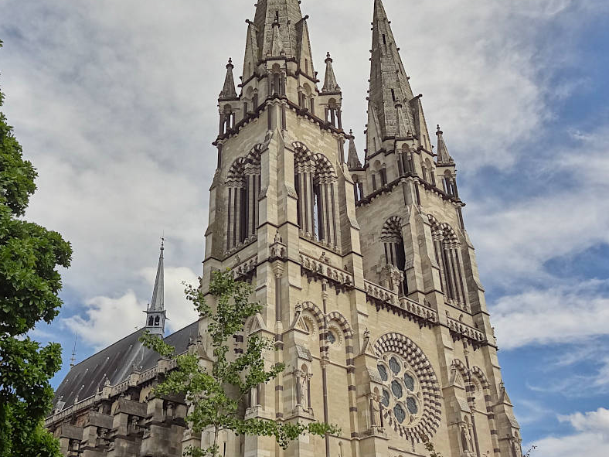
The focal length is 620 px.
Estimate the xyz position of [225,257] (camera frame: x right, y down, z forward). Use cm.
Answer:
(-355, 128, 2759)

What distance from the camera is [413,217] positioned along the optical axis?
33.3m

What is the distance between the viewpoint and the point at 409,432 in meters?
26.7

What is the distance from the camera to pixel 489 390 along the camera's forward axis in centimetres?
3127

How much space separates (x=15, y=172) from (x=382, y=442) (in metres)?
17.5

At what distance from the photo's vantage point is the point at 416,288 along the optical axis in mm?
31683

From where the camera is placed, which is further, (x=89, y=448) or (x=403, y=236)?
(x=403, y=236)

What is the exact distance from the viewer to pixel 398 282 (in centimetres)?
3146

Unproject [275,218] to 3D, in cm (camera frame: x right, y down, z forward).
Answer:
(-123, -42, 2599)

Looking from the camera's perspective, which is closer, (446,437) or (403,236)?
(446,437)

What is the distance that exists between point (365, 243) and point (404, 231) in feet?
9.25

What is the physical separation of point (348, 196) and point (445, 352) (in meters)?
8.61

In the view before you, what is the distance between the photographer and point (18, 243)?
32.3 ft

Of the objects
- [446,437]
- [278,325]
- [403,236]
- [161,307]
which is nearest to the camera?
[278,325]

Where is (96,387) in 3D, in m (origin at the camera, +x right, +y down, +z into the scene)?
(-13.69, 10.46, 40.12)

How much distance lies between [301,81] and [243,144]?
470cm

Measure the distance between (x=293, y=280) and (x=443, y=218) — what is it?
562 inches

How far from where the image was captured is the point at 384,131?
3782 centimetres

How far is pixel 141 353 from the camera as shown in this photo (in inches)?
1560

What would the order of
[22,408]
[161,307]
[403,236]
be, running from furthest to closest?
[161,307] > [403,236] > [22,408]

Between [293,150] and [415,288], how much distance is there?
369 inches

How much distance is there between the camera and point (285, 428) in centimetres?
1395
